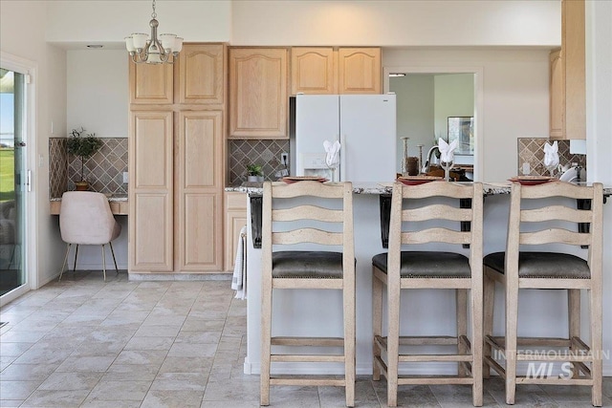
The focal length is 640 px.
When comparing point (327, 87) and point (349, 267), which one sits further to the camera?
point (327, 87)

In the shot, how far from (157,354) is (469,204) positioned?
6.55ft

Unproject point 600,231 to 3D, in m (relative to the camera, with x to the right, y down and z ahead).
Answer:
(1.34, 0.13, 2.94)

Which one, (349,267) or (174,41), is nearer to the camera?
(349,267)

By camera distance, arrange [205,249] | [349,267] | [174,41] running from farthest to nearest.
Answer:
1. [205,249]
2. [174,41]
3. [349,267]

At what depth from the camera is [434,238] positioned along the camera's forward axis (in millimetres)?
2906

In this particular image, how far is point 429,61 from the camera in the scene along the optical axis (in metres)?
6.39

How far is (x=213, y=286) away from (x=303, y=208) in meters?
3.17

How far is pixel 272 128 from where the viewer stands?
623 centimetres

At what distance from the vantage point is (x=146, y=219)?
6082mm

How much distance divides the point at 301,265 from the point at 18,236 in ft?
11.4

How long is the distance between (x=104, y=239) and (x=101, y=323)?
1.62m

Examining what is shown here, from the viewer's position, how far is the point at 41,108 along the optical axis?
577 cm

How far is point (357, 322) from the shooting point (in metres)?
3.44

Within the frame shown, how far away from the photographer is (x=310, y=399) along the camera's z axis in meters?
3.10

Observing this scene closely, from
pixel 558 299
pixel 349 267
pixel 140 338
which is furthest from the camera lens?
pixel 140 338

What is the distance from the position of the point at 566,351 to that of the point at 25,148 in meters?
4.51

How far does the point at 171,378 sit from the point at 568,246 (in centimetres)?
223

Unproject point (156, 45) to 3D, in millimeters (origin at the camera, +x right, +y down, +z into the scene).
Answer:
(-1116, -1183, 4797)

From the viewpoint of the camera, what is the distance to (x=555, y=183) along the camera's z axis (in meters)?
2.90

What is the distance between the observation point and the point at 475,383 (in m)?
2.97

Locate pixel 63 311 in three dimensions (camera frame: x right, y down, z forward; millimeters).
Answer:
(-1822, 812, 4836)

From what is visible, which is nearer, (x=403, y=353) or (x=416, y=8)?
(x=403, y=353)
